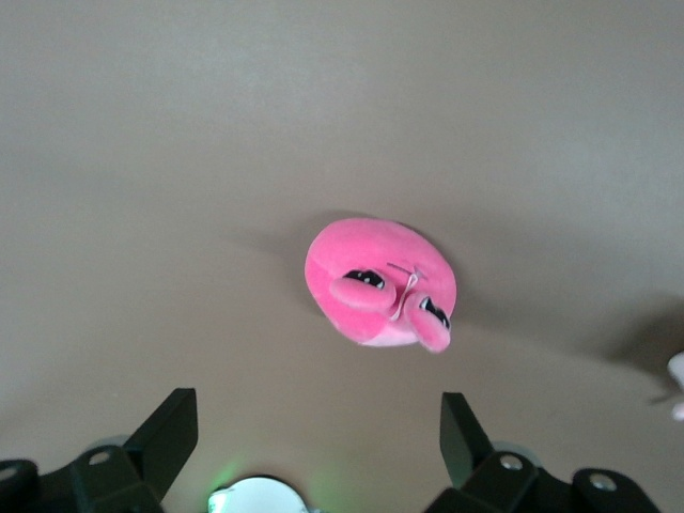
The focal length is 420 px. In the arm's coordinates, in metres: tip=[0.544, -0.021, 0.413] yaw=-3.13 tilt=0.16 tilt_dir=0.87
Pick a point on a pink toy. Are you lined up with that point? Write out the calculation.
Pink toy: at (381, 282)
Where the gripper would land: (360, 274)
Gap right in the image ≈ 0.019 m
Gap up in the image ≈ -0.007 m
Image right, in the arm's axes = (cos(yaw), sin(yaw)) = (cos(-3.13), sin(-3.13)) = (-1.000, -0.012)
Image up, in the arm's axes = (-sin(yaw), cos(yaw)) = (0.012, -1.000)
Move = gap right × image right + gap up × image up = 0.019 × (-1.000, -0.012) + (-0.007) × (0.012, -1.000) = (-0.019, 0.007) m
Target = tip + move = (0.544, -0.021) + (-0.019, 0.007) = (0.525, -0.014) m
Length of the move = √((-0.019)² + 0.007²) = 0.02025 m
Lined up (within 0.02 m)? 0.02025 ≥ 0.02, so no
